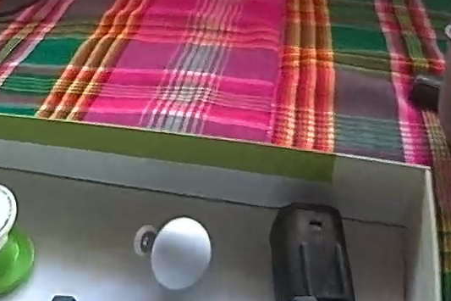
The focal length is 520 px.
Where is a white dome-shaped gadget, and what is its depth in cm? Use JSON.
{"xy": [175, 247], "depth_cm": 18.1}
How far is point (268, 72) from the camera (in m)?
0.290
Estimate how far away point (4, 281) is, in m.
0.196
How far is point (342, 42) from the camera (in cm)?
31.0
